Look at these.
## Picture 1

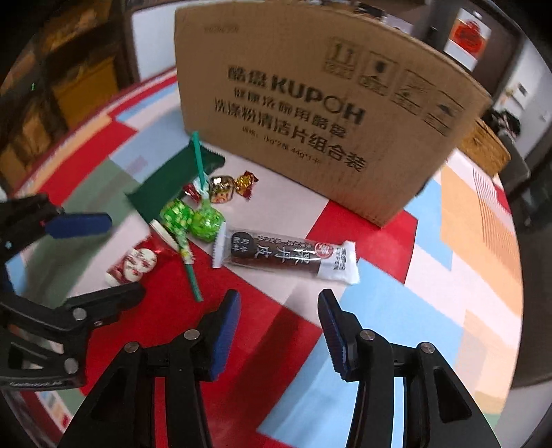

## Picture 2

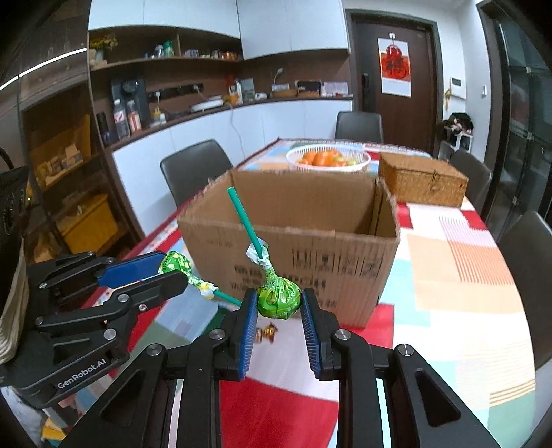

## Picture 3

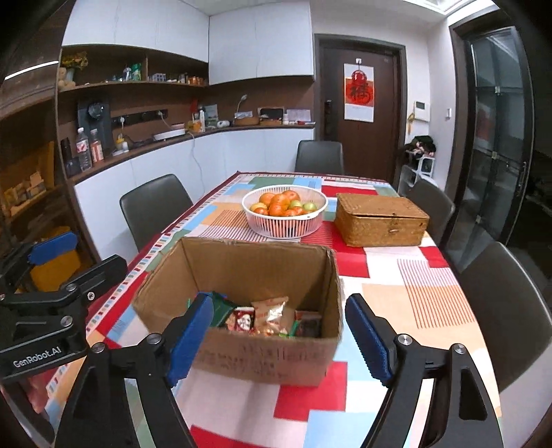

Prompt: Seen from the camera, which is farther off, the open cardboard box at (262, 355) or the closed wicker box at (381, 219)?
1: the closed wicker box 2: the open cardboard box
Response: 1

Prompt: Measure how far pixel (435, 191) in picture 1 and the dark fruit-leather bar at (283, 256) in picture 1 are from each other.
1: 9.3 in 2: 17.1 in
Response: 1

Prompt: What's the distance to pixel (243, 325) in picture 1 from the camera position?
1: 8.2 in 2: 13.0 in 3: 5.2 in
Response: 3

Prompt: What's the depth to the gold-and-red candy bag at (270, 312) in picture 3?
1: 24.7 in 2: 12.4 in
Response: 2

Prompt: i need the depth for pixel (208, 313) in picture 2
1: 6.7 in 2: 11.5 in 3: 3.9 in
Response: 2

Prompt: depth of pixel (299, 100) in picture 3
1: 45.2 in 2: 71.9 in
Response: 2

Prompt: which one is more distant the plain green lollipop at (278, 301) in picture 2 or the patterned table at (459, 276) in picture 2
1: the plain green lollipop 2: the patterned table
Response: 2

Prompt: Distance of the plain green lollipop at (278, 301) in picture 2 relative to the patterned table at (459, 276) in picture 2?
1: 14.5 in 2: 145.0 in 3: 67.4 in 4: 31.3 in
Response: 1

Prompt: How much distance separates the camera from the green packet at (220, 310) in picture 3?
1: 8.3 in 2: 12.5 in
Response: 2

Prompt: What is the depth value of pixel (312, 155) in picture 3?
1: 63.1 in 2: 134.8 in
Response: 1

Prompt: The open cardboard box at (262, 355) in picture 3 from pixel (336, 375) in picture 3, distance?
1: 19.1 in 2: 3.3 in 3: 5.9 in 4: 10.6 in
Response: 3

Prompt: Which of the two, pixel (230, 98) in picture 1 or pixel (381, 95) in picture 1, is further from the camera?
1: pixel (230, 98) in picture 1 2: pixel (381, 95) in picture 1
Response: 1

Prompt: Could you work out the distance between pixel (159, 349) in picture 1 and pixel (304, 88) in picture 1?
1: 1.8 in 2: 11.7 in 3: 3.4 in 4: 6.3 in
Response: 4

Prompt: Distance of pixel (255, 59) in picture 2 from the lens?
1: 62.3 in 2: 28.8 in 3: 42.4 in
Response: 1

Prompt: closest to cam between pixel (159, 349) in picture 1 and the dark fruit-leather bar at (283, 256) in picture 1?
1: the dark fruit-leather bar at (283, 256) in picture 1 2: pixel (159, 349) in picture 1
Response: 2

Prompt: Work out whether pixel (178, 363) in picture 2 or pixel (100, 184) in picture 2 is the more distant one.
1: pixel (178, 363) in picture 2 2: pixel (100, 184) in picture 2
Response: 2

